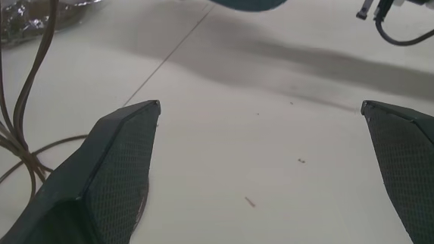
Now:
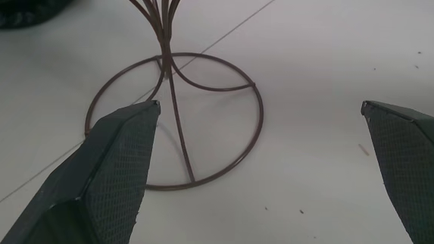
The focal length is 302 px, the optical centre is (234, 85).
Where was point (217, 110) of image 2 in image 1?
hidden
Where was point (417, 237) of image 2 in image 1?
on the gripper
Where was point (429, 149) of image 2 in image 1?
on the gripper
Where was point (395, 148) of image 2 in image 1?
on the gripper
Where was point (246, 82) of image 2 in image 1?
hidden
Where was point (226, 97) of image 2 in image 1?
hidden
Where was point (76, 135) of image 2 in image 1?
out of view
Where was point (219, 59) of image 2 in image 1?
hidden
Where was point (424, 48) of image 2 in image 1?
[299, 80]
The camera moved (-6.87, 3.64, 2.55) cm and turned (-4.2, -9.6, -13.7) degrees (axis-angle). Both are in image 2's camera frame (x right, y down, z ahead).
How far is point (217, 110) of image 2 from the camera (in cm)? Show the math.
Same point in image 1: hidden, so can't triangulate
Depth ≈ 26.8 cm
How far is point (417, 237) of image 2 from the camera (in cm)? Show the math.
Same point in image 1: it moves with the camera, so can't triangulate
Depth ≈ 7.2 cm
